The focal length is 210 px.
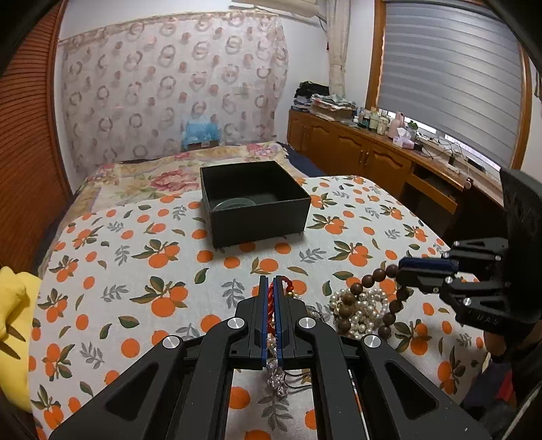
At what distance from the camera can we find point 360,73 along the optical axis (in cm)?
148.8

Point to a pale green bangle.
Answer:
(235, 204)

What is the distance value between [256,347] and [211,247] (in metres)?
0.197

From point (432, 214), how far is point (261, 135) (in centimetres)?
180.6

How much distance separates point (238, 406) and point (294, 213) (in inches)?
8.74

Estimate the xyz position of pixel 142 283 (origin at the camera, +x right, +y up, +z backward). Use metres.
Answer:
(-0.144, -0.060, -0.198)

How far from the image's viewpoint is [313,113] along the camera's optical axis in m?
1.784

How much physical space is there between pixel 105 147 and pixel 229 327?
2.223 meters

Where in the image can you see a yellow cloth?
[14, 325]

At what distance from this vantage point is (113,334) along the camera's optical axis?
0.470 ft

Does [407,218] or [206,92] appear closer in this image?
[407,218]

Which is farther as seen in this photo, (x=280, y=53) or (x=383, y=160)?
(x=280, y=53)

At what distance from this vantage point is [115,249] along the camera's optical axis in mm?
228

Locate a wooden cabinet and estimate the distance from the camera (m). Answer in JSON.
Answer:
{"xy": [373, 152], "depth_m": 1.307}

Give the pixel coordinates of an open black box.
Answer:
(254, 203)

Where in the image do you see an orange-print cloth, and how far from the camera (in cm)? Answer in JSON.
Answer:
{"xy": [136, 271], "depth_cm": 20.9}

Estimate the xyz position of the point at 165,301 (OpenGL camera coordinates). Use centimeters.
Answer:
(-10.8, -7.4, -18.7)

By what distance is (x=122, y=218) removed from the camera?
279 mm

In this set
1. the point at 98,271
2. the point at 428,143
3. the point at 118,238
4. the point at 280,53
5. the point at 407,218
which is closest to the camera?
the point at 98,271

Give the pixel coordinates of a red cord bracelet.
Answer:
(271, 298)

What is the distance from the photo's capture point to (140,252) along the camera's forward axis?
232mm

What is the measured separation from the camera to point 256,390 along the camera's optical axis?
13.2cm

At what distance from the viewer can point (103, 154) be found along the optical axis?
1436 mm
